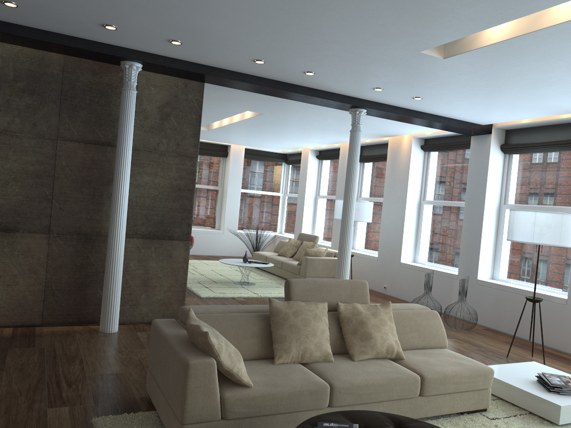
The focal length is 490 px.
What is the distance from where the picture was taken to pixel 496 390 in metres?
4.34

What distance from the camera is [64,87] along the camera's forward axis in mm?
5241

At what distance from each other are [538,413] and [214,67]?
4.57 metres

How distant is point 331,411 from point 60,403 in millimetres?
1900

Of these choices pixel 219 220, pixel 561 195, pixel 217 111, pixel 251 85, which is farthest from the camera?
pixel 219 220

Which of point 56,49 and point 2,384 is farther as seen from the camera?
point 56,49

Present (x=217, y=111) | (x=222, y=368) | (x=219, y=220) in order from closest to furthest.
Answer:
(x=222, y=368) → (x=217, y=111) → (x=219, y=220)

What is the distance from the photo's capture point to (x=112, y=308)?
5.29 m

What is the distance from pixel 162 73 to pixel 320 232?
294 inches

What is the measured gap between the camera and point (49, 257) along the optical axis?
17.3 ft

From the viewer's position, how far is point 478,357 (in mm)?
5649

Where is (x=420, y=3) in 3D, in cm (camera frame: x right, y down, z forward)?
(93, -144, 339)

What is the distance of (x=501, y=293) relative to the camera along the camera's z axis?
23.4ft

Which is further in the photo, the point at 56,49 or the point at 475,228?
the point at 475,228

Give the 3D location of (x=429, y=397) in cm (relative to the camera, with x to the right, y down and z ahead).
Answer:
(107, 137, 370)

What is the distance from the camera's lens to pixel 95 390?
376cm

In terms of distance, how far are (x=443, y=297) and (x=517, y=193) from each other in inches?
79.7

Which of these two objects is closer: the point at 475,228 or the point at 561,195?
the point at 561,195

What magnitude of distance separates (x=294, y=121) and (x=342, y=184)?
112 inches

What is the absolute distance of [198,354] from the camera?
9.81 ft

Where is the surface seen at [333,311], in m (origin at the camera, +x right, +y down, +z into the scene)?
(0.39, 0.81, 4.10)

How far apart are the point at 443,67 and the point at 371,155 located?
5.87 meters

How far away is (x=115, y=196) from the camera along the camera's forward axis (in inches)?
207
